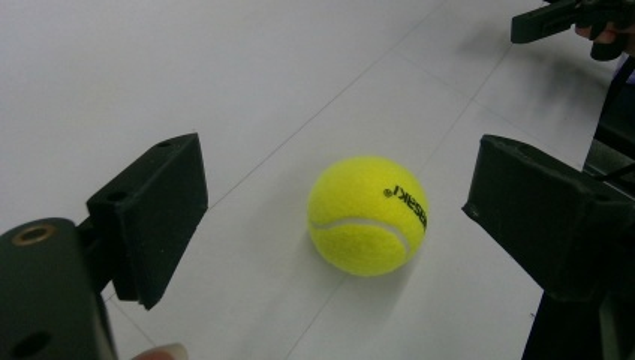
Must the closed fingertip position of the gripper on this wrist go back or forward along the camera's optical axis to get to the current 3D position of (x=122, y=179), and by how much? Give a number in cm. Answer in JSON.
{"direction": "back", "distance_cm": 3.6}

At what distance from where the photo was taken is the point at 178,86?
0.832 feet

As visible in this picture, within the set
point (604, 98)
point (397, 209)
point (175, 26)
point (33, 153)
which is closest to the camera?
point (397, 209)

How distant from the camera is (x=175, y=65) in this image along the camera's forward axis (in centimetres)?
26.5

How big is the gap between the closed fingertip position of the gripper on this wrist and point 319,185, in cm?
6.5

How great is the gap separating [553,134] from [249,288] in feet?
0.97

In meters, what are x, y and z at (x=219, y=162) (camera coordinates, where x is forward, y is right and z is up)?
(0.224, -0.068, 0.012)

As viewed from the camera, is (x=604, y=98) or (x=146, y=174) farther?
(x=604, y=98)

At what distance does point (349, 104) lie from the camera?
0.27m

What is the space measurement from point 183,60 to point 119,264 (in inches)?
9.54

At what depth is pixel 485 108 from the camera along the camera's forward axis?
299 mm

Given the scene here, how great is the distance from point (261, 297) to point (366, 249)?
7.0cm

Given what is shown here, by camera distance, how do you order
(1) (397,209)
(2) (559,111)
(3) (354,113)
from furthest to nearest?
(2) (559,111), (3) (354,113), (1) (397,209)

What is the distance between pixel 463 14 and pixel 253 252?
36.9 centimetres

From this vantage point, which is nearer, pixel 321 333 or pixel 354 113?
pixel 321 333

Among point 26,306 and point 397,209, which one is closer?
point 26,306

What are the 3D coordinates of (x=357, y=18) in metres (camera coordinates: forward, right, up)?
(0.340, 0.042, 0.170)

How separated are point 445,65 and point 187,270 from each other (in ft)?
0.97

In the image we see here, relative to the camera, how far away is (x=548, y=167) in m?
0.08

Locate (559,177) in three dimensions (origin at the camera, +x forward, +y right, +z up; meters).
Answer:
(0.072, 0.054, 0.001)

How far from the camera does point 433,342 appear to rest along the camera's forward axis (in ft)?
0.61

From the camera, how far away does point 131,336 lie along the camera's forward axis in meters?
0.16

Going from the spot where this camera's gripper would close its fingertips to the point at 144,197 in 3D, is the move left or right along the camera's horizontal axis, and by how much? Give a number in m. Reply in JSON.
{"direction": "left", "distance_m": 0.042}

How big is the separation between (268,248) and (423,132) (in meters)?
0.16

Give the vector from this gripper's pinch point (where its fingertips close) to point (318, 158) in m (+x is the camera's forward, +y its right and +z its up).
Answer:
(0.132, -0.004, 0.012)

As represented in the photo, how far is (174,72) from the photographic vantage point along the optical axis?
0.854 ft

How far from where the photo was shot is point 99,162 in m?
0.21
